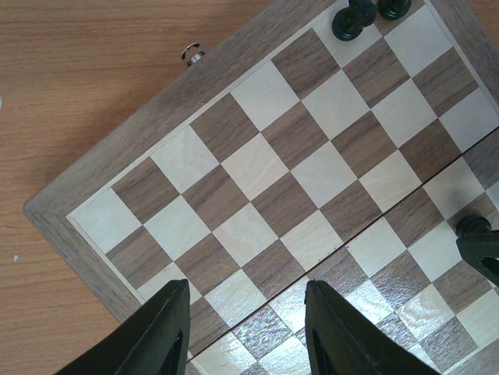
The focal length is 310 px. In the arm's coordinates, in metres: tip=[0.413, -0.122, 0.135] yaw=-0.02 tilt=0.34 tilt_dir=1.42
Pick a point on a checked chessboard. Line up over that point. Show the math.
Checked chessboard: pixel (335, 167)
Going straight down, the gripper lands at: (241, 229)
Offset right in the picture ≈ 0.057 m
Offset up in the picture ≈ 0.038 m
Picture right, in the arm's axes = (cos(yaw), sin(yaw)) = (cos(-0.02), sin(-0.02)) = (1.000, -0.020)
Picture up, in the arm's axes = (-sin(yaw), cos(yaw)) = (0.020, 1.000)
Move = offset right × picture right + offset up × picture up = 0.057 × (1.000, -0.020) + 0.038 × (0.020, 1.000) = (0.058, 0.037) m
Goal = tip + move = (0.413, -0.122) + (0.058, 0.037) = (0.471, -0.085) m
Distance to move = √(0.058² + 0.037²) = 0.069 m
Lined up before moving (within 0.02 m)? 0.069 ≥ 0.02, so no
